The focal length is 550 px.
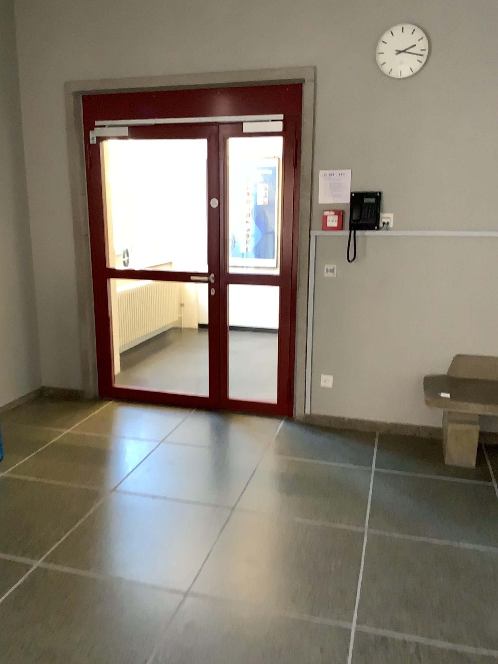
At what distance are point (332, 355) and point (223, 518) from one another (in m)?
1.56

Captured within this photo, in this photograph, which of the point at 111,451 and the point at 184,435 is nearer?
the point at 111,451

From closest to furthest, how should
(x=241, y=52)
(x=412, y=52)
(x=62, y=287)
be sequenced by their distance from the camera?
(x=412, y=52) → (x=241, y=52) → (x=62, y=287)

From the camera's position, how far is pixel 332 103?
3.64 m

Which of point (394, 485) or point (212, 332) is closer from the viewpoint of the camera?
point (394, 485)

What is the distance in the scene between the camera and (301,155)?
3756 millimetres

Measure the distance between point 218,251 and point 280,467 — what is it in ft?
5.36

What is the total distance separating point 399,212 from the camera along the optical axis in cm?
365

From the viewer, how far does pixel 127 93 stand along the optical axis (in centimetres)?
402

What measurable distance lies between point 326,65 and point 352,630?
3.22 m

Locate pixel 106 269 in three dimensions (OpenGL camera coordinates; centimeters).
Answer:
(-112, 43, -437)

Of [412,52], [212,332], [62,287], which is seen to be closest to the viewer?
[412,52]

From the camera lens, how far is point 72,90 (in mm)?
4078

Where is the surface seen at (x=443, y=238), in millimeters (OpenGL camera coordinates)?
(1279, 563, -3611)

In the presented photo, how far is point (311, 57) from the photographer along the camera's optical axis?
361 centimetres

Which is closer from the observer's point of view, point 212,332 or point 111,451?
point 111,451

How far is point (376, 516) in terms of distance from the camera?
9.44 ft

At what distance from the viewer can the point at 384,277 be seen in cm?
378

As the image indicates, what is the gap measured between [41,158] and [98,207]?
569 millimetres

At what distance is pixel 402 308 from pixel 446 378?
0.55 metres

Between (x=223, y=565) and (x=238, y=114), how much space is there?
9.49ft

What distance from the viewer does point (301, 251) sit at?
3900mm

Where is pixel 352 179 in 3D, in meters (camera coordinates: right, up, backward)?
(0.70, 0.98, -3.70)
